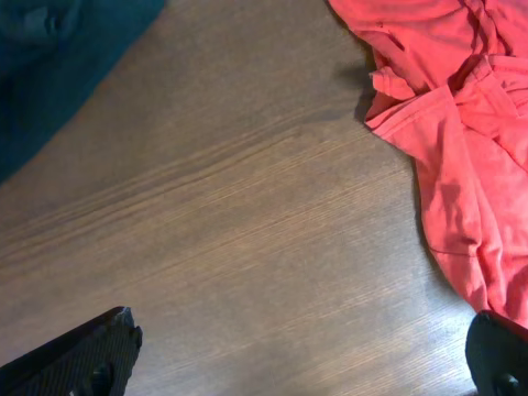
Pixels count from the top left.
> Does the cloth at <39, 47> lie left or right of the jaws?
left
> you need to point at the cloth at <39, 47> - up or down in your camera picture?
up
> Is the red garment at <523, 130> to the gripper's left or to its right?
right
> What's the distance to the cloth at <39, 47> from the camera position? No need to be exact.
367 millimeters
